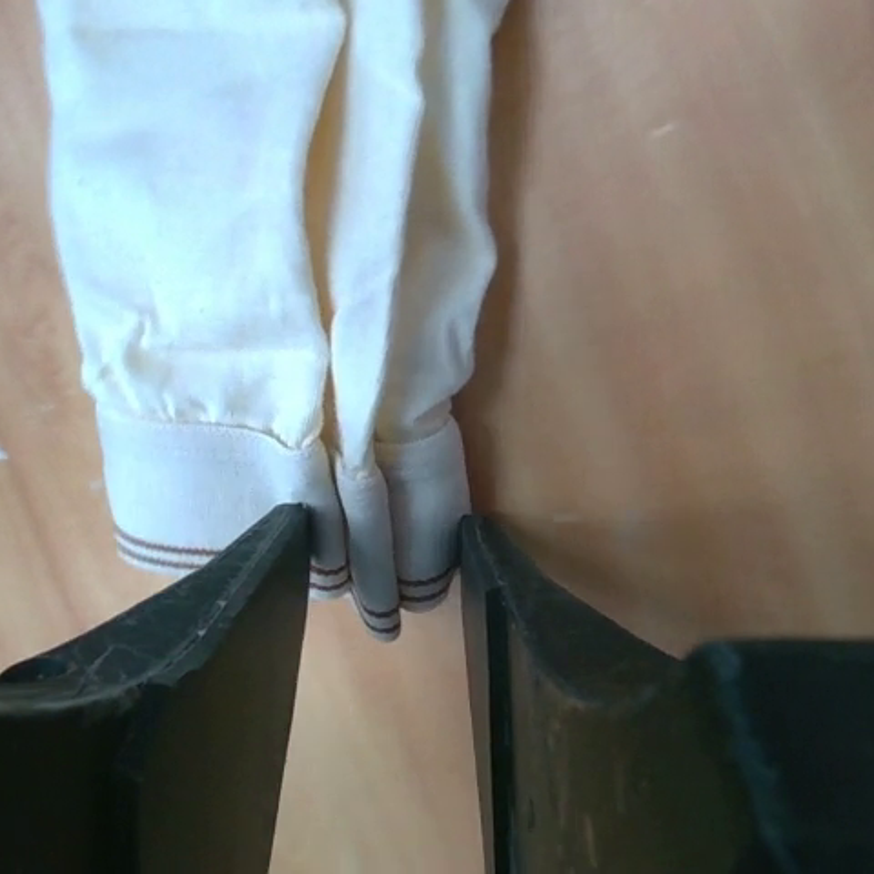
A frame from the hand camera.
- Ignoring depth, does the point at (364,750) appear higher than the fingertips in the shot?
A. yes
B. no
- B
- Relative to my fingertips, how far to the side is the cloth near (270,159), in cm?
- 1.8 cm left.
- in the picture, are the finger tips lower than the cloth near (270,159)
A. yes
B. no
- A
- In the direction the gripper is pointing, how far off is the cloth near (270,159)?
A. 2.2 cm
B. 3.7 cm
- B
